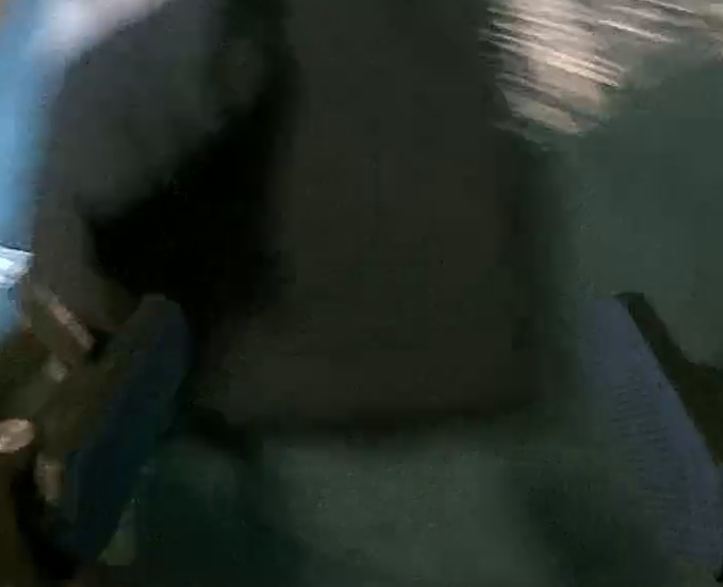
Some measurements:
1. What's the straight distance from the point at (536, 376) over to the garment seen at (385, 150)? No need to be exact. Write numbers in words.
Four inches
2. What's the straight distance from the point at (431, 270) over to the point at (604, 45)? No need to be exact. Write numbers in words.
Three inches
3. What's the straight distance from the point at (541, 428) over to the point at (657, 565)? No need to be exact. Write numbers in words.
Two inches
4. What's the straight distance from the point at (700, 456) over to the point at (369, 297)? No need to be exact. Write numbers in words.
Six inches
